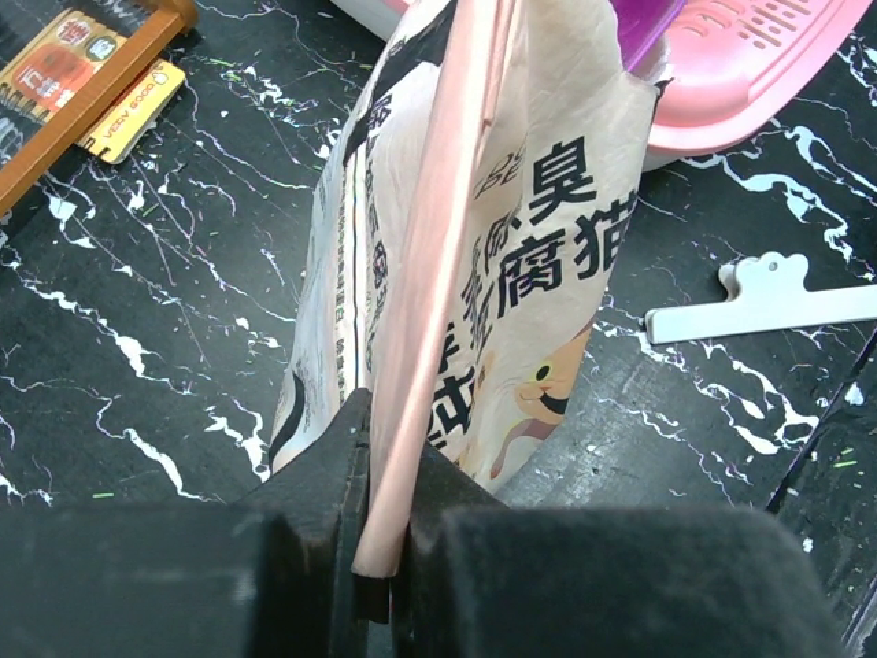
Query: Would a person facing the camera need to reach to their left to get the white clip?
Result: yes
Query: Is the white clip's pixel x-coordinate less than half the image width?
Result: no
